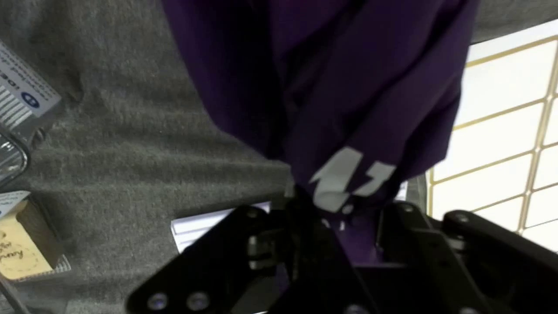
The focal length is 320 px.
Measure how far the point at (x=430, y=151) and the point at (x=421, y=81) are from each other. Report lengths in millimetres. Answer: 30
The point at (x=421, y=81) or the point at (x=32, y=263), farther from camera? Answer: point at (x=32, y=263)
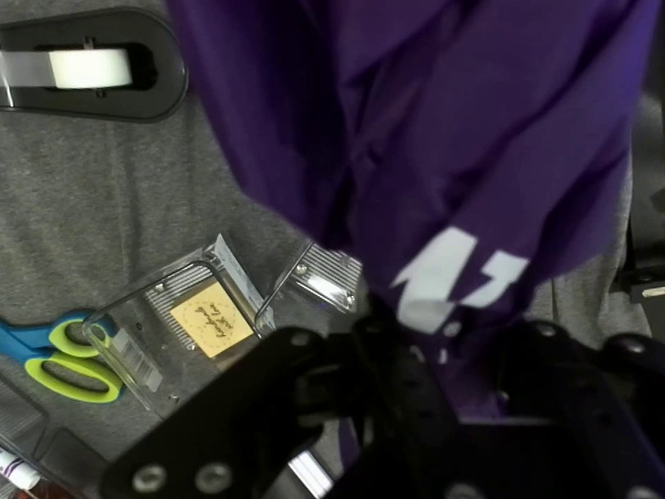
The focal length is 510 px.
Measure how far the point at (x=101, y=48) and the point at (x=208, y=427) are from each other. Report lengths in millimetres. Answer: 280
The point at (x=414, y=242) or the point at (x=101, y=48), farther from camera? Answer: point at (x=101, y=48)
